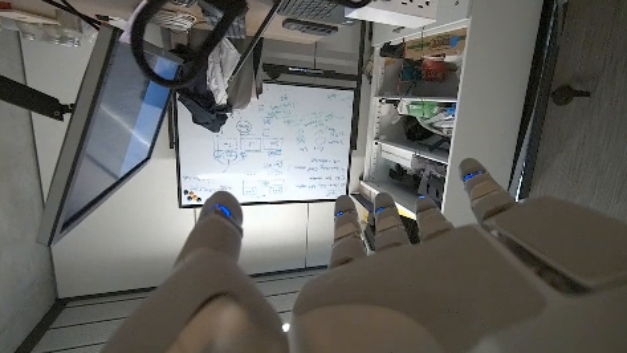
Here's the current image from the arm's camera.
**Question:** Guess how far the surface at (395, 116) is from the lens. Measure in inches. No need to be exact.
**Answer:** ~89 inches.

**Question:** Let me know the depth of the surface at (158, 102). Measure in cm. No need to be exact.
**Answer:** ~97 centimetres.

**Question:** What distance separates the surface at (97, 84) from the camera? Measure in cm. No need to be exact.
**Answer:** ~50 centimetres.

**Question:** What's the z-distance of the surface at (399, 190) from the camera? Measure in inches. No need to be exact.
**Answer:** ~84 inches.

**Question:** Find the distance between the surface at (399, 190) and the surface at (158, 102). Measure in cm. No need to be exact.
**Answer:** ~165 centimetres.

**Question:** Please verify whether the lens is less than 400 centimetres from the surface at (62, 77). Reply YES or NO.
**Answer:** YES.

